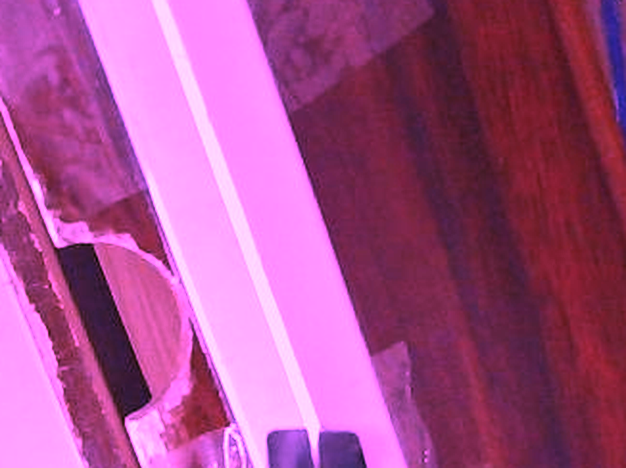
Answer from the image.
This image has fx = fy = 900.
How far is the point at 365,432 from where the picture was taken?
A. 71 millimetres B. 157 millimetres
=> B. 157 millimetres
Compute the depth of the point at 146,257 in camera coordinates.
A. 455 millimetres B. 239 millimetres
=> B. 239 millimetres
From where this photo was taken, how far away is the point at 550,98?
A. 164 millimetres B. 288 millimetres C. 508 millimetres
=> B. 288 millimetres
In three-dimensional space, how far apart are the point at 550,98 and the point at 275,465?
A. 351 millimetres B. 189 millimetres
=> B. 189 millimetres
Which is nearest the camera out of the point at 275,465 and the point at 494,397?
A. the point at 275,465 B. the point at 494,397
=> A. the point at 275,465
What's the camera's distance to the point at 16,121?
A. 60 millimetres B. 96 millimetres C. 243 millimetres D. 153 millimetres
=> C. 243 millimetres
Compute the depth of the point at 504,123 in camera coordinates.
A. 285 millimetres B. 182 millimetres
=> A. 285 millimetres
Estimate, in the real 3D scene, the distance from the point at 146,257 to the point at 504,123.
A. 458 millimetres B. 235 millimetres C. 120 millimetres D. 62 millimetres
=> C. 120 millimetres
